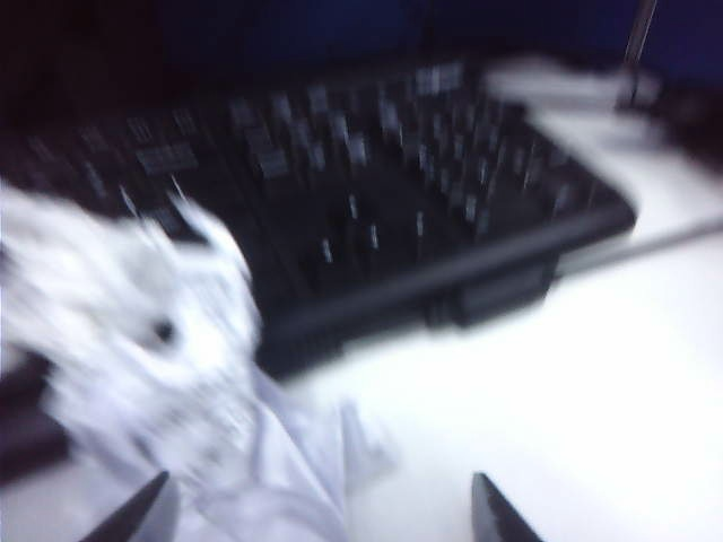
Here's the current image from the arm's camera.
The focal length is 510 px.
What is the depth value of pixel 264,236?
about 18.5 cm
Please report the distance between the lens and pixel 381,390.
about 16.2 cm
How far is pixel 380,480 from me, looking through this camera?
about 14.0 cm
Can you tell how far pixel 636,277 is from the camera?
about 20.2 cm
